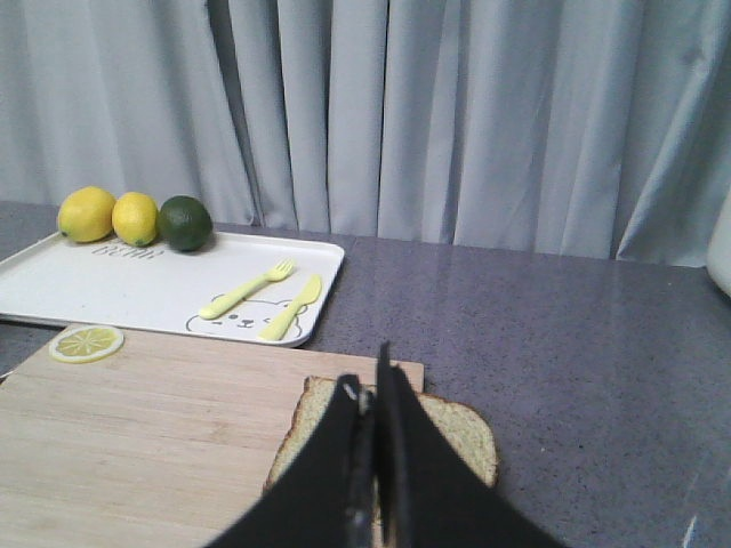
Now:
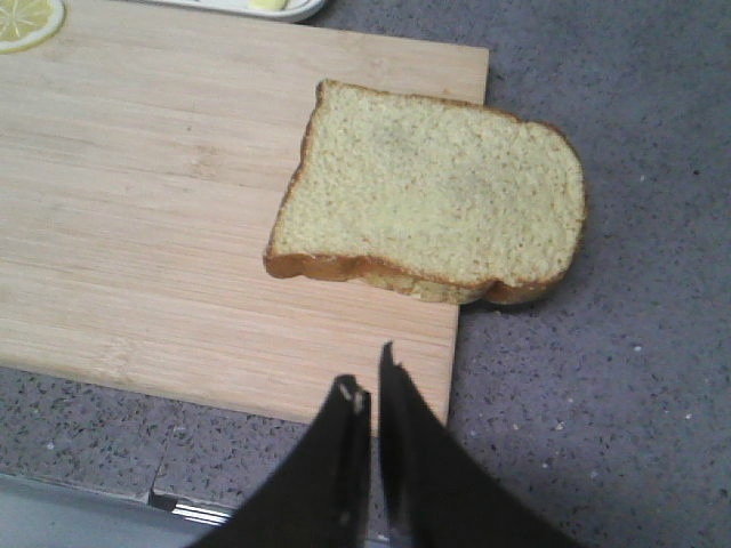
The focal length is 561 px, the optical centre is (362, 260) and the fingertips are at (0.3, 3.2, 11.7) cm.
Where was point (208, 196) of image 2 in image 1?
[220, 455]
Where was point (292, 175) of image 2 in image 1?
[286, 434]
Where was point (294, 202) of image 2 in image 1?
[287, 450]
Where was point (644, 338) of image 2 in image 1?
out of view
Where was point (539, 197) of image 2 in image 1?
[464, 449]
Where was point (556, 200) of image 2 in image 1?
[476, 451]
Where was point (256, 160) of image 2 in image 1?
[257, 430]
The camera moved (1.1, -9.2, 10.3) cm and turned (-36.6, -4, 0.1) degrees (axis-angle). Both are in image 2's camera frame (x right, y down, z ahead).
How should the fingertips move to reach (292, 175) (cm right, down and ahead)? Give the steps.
Match in image 1: (286, 434)
Lens distortion: small
Without the rotation = (286, 434) rotated by (36.6, 4, -0.1) degrees = (326, 63)
Shift in y = 63 - 175 = -112 px
Pixels from centre = 63 - 260 = -197 px
Depth = (focal length * move down - pixels from centre * move ahead) / shift = (561 * (-9.2) - (-197) * 10.3) / (-112) = (-5161.2 - (-2029.1)) / (-112) = -3132.1 / (-112) = 28.0 cm
Right of the camera = (x - centre x) * depth / focal length = (292 - 362) * 28.0 / 561 = -3.5 cm
Down from the camera = (y - centre y) * depth / focal length = (175 - 260) * 28.0 / 561 = -4.2 cm
Offset = (right, down, depth) - fingertips = (-3.5, -4.2, 28.0) - (0.3, 3.2, 11.7) = (-3.8, -7.4, 16.3) cm
Is that point where the fingertips would close? no
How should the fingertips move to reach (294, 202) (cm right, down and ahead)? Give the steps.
Match in image 1: (287, 450)
Lens distortion: small
Without the rotation = (287, 450) rotated by (36.6, 4, -0.1) degrees = (328, 79)
Shift in y = 79 - 202 = -123 px
Pixels from centre = 79 - 260 = -181 px
Depth = (focal length * move down - pixels from centre * move ahead) / shift = (561 * (-9.2) - (-181) * 10.3) / (-123) = (-5161.2 - (-1864.3)) / (-123) = -3296.9 / (-123) = 26.8 cm
Right of the camera = (x - centre x) * depth / focal length = (294 - 362) * 26.8 / 561 = -3.2 cm
Down from the camera = (y - centre y) * depth / focal length = (202 - 260) * 26.8 / 561 = -2.8 cm
Offset = (right, down, depth) - fingertips = (-3.2, -2.8, 26.8) - (0.3, 3.2, 11.7) = (-3.5, -6.0, 15.1) cm
Is that point where the fingertips would close? no
